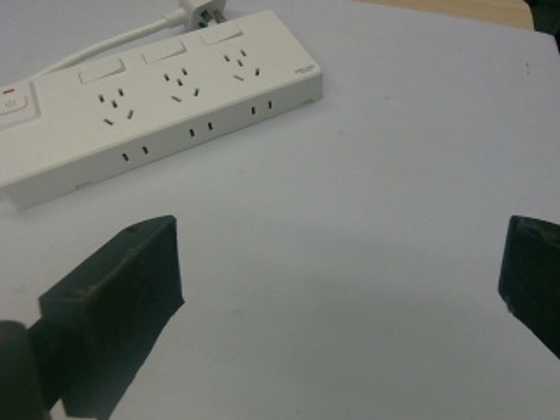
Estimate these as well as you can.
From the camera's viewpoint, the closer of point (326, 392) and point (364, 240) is point (326, 392).
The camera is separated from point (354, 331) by 7.6 in.
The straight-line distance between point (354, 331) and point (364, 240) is 2.1 in.
